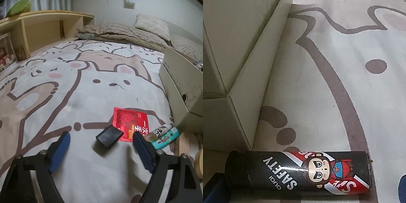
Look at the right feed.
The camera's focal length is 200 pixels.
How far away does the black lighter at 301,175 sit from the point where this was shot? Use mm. Around 98 millimeters.
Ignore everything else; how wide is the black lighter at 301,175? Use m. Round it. I'd put it at 0.03 meters.
